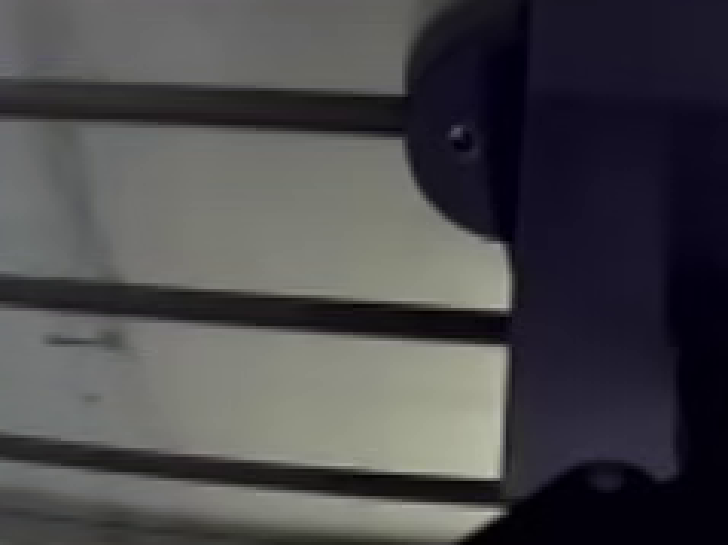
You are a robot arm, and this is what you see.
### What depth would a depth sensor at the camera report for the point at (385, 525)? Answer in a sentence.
It's 0.301 meters away.

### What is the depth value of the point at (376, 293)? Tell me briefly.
About 0.261 meters.

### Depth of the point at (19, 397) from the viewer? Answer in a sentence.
That's 0.293 meters.

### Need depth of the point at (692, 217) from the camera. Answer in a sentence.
I'd estimate 0.163 meters.

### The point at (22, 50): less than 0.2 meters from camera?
No

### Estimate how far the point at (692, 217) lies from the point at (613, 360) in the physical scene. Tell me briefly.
About 0.027 meters.

